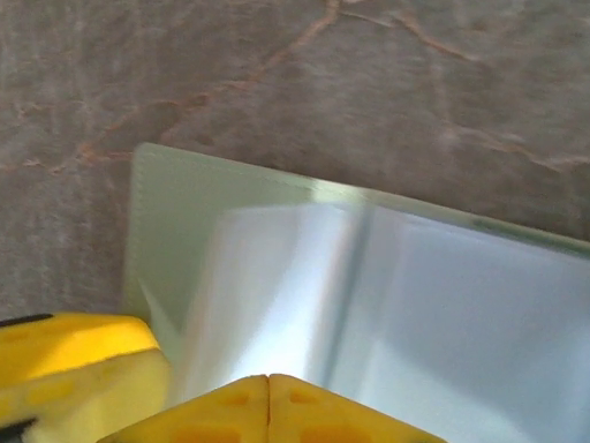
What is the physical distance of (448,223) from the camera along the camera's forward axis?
11.9 centimetres

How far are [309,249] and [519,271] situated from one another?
55 mm

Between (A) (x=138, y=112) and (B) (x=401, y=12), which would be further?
(A) (x=138, y=112)

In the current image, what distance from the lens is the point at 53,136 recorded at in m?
0.204

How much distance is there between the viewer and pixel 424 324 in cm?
11.4

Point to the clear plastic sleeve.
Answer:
(393,301)

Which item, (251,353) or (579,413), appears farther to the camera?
(251,353)

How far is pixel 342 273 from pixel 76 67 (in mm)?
153

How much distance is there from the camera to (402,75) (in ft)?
0.409

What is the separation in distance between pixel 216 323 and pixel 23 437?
0.241ft

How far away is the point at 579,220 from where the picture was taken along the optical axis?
0.346ft

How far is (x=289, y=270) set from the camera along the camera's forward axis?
0.137 metres

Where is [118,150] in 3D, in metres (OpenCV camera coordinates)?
(-0.073, -0.029, 0.182)

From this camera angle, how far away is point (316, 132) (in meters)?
0.138

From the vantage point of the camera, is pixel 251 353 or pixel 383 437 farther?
pixel 251 353

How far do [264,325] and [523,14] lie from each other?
108 mm

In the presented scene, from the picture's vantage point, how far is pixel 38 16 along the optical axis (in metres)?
0.208

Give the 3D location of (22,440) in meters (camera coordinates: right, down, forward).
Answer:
(-0.052, 0.042, 0.082)
